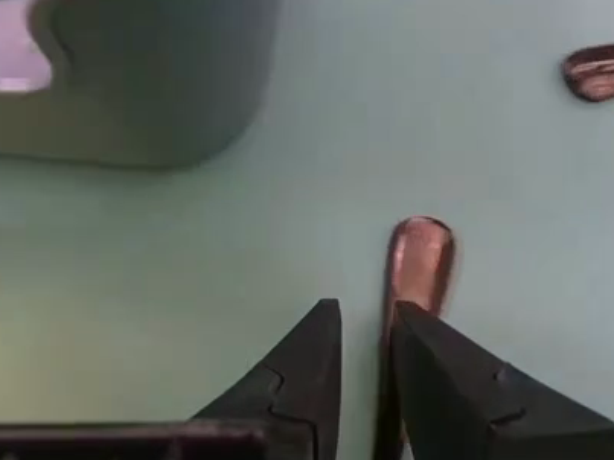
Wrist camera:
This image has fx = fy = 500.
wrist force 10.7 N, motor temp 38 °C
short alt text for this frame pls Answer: Gripper over a shiny copper-coloured object
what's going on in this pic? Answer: Dark gripper fingers are positioned over a long, shiny copper-coloured object on a pale grey-green surface, with part of a dark grey object at the top left and another coppery piece at the right edge.
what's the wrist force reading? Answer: 10.7 N
How much distance separates the camera from the spot at pixel (288,47)? Answer: 14.6 centimetres
How far does the camera sit from the point @ (159,86)? Answer: 9.4 centimetres
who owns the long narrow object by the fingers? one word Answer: Unknown
Range to the spot at pixel (81,90)? Answer: 9.1 centimetres
